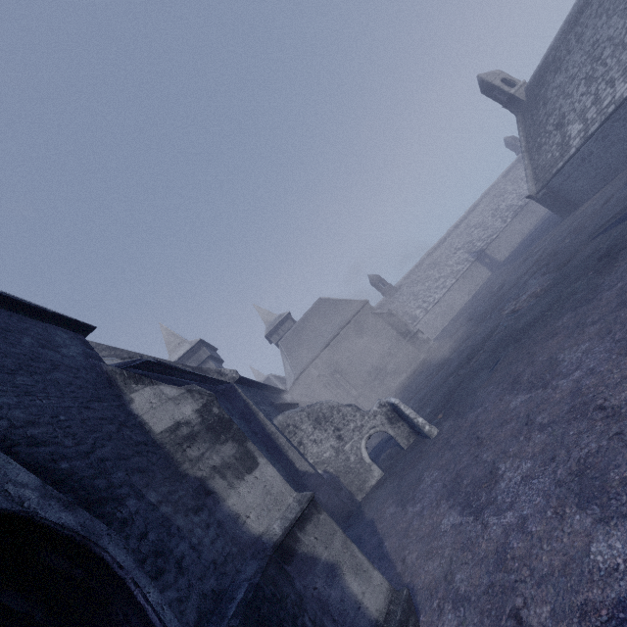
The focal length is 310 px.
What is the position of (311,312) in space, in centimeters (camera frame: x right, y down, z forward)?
(-26, -16, 3388)

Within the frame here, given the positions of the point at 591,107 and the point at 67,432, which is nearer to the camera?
the point at 67,432

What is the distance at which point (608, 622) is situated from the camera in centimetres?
283

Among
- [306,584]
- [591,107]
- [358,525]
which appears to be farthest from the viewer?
[591,107]

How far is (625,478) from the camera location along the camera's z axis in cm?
375

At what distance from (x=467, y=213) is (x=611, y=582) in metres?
56.9

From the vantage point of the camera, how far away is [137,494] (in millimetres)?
3703

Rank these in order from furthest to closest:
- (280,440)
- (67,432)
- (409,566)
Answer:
(280,440) > (409,566) > (67,432)

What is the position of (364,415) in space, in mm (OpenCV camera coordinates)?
(2132, 4243, 12992)

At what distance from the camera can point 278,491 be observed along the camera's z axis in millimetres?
5387

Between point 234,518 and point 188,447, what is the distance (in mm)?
1325

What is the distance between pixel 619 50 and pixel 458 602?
2680 centimetres

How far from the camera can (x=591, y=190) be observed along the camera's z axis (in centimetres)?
2153

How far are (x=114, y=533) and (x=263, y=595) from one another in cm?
199

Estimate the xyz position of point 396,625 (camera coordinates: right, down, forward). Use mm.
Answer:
(1200, 4522, 4543)

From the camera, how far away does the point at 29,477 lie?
8.15 ft

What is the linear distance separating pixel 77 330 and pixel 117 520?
414cm

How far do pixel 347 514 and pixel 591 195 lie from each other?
85.1ft

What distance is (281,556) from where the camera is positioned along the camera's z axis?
4551mm

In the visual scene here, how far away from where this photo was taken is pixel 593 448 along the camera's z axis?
14.8ft

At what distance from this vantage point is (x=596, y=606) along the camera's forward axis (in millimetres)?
3002

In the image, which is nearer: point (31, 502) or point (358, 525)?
point (31, 502)

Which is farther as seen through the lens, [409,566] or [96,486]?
[409,566]
